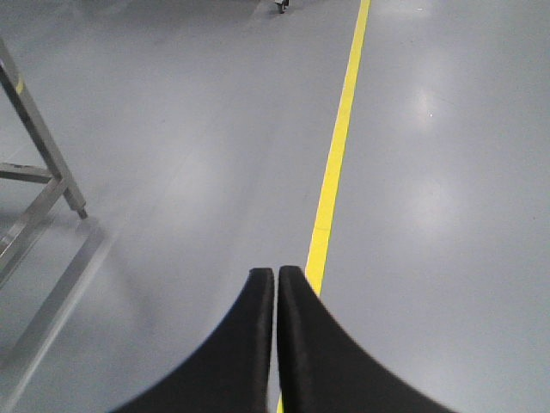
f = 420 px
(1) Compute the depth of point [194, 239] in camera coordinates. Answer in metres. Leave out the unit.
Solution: 1.39
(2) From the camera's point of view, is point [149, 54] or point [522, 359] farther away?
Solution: point [149, 54]
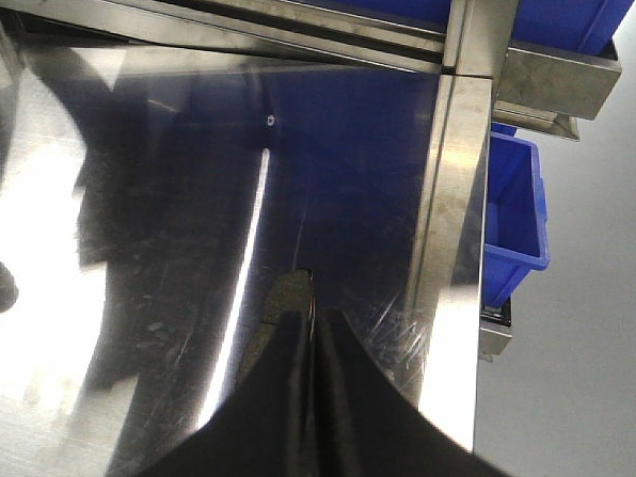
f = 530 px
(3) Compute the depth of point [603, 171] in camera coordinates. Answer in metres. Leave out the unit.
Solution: 1.57
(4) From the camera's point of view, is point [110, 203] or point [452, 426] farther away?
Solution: point [110, 203]
